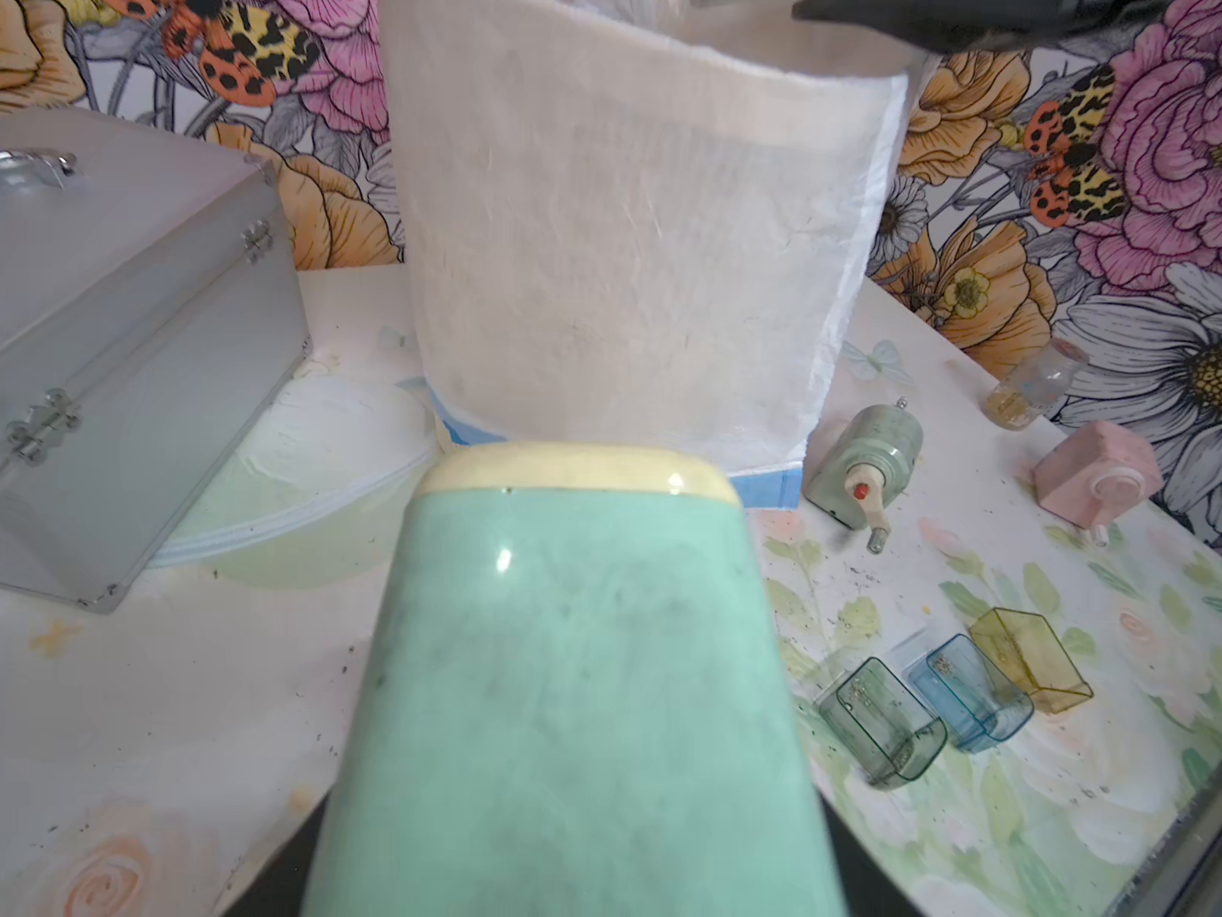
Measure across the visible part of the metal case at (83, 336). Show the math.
Physical size: about 30.4 cm
Edges: (83, 111), (83, 605)
Size in pixels = 605 - 111 = 494 px
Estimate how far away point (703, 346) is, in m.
0.24
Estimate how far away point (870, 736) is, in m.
0.32
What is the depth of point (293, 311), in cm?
43.1
